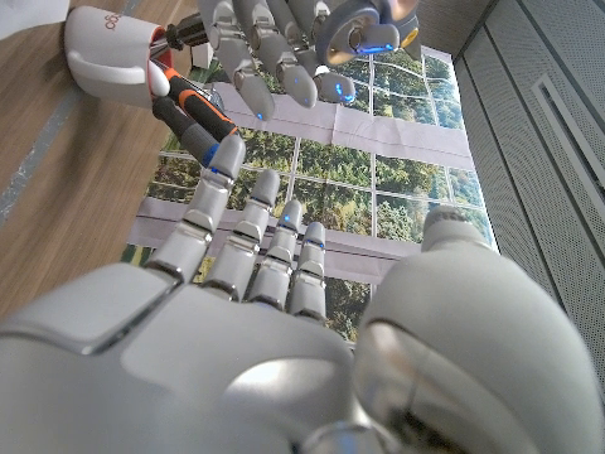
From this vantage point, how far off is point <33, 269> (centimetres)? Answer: About 31.5 centimetres.
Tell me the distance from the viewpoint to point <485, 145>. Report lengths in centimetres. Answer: About 168.6 centimetres.
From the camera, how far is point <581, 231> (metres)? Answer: About 1.121 metres.
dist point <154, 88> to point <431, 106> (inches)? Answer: About 31.7 inches.
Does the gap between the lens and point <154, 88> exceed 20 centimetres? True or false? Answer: True.
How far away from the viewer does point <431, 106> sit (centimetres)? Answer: About 87.2 centimetres.
